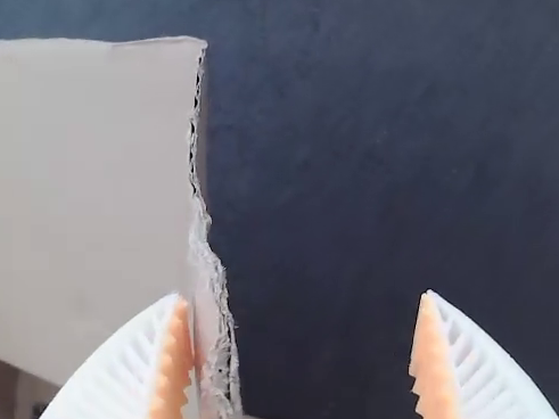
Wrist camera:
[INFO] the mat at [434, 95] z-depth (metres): 0.298
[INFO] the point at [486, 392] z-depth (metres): 0.109
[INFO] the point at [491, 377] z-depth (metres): 0.113
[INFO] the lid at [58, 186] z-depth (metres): 0.180
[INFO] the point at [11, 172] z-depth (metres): 0.187
